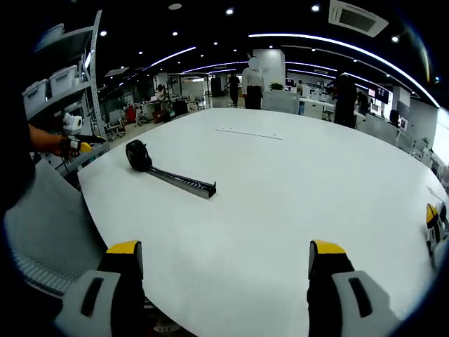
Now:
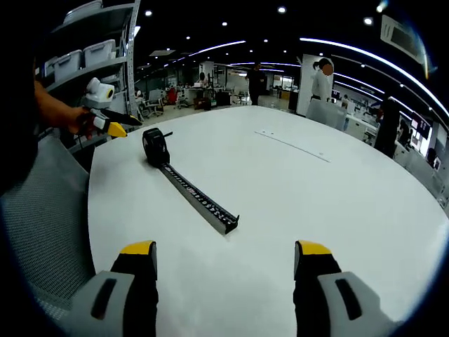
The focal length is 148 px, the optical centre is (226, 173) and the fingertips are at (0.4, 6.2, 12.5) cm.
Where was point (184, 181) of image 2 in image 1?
[171, 176]
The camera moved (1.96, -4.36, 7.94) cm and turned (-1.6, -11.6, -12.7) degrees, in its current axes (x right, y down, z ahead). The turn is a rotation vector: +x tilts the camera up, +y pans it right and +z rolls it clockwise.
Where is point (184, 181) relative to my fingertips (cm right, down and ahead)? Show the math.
In image 1: (171, 176)
Lens distortion: too large to triangulate
Estimated depth ≈ 28.0 cm
Right of the camera ≈ -8.1 cm
Down from the camera ≈ 1.5 cm
Offset = (right, down, depth) − fingertips = (-8.1, 1.5, 28.0) − (0.4, 6.2, 12.5) = (-8.5, -4.7, 15.5) cm
If I closed now, would that point be between the fingertips? no
